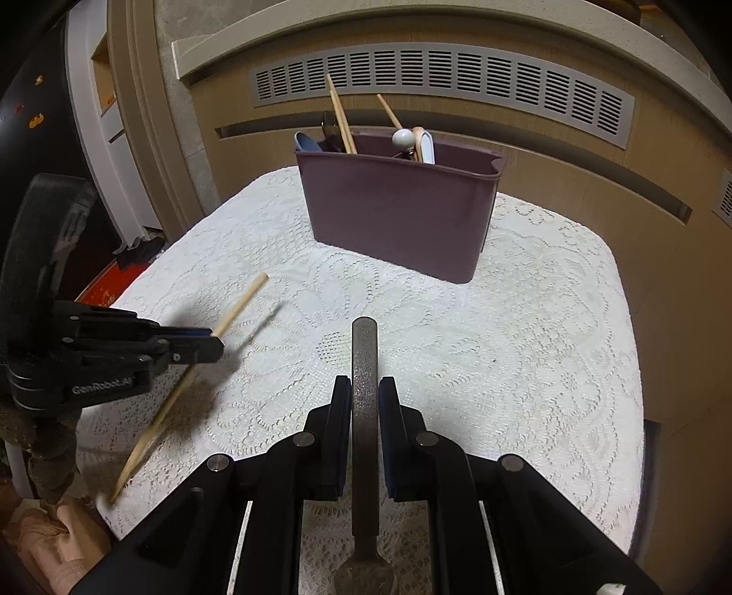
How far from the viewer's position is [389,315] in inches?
8.62

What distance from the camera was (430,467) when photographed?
0.070 metres

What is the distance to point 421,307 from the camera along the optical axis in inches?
8.72

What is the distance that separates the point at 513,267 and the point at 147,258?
5.639ft

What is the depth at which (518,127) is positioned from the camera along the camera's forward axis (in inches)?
10.11

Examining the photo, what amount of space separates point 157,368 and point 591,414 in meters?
0.276

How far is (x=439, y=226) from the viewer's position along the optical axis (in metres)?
0.206

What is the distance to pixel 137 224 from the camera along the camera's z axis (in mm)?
1294

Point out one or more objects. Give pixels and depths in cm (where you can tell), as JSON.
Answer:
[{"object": "dark-handled metal spoon", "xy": [365, 366], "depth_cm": 12.7}, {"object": "white lace cloth", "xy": [526, 330]}, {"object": "bin", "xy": [403, 211], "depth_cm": 21.3}]

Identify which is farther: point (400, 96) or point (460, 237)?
point (400, 96)

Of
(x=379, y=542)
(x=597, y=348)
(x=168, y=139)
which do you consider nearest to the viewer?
(x=379, y=542)

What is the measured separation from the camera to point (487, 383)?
0.565 feet

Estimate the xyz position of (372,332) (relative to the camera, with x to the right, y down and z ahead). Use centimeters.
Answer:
(0.4, 1.1, 13.6)

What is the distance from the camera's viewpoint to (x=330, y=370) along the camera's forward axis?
18.9 centimetres

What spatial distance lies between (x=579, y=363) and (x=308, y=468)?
0.684 ft

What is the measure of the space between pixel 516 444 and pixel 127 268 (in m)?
1.825

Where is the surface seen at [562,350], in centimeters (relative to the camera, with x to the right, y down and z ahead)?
(15.5, 3.2, 18.0)

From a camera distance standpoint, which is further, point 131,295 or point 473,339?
point 131,295
